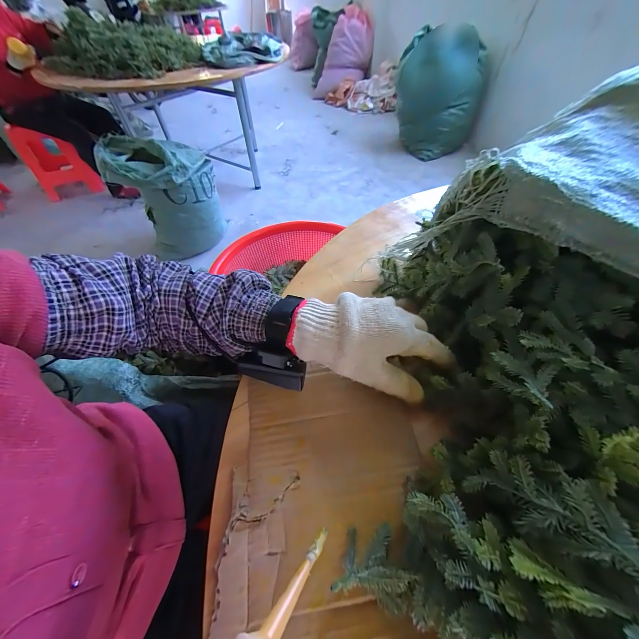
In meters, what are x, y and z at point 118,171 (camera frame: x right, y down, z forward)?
(-0.839, -0.617, 1.136)

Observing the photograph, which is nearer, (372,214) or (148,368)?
(372,214)

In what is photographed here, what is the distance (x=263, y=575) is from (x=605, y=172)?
19.20 inches

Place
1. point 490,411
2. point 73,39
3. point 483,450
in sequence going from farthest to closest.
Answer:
point 73,39
point 490,411
point 483,450

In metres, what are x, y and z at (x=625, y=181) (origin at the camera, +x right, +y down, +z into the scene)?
(0.295, -0.133, 0.263)

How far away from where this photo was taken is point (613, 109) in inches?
12.69

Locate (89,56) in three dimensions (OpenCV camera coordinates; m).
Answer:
(-1.055, -1.207, 1.254)

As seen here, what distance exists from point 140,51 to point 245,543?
6.019 feet

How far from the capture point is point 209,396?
1.922ft

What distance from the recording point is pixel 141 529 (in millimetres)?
309

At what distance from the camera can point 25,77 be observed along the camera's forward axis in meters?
1.357

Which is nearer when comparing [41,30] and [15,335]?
[15,335]

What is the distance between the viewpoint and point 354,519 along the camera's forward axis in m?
0.239

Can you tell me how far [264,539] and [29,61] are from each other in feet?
7.321

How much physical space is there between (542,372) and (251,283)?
0.275 metres

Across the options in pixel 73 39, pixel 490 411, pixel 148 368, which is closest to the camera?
pixel 490 411

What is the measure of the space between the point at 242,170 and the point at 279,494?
2.119 metres

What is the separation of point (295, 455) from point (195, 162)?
4.608ft

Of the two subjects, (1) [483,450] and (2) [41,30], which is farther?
(2) [41,30]

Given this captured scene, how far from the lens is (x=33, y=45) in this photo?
1.347 metres

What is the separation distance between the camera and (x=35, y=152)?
169.6 cm

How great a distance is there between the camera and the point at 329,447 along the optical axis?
0.908ft

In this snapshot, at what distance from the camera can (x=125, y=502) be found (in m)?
0.297
